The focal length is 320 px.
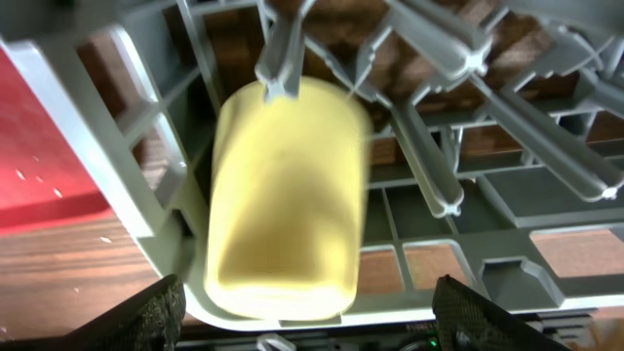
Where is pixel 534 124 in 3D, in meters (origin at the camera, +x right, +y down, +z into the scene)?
(0.102, -0.023, 0.141)

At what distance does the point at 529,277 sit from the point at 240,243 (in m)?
0.14

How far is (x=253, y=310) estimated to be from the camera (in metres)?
0.12

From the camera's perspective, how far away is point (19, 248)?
0.871 ft

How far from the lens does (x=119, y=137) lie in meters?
0.10

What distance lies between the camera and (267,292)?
10.6cm

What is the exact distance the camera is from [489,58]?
169 mm

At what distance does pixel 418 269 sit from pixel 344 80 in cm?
19.8

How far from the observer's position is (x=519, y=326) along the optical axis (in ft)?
0.21

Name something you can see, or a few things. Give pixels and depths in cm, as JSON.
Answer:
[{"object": "cup", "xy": [286, 195], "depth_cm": 11.5}]

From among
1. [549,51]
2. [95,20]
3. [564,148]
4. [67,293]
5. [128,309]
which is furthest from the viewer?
[67,293]

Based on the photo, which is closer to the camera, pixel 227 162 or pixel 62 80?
pixel 62 80

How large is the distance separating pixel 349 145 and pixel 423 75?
0.07 metres

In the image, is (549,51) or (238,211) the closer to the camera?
(238,211)

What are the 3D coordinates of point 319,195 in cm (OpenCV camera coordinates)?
(0.4, 0.8, 11.8)

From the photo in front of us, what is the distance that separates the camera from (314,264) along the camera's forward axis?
0.352ft

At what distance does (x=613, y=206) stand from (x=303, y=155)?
168 millimetres

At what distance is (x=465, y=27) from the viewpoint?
0.305 feet
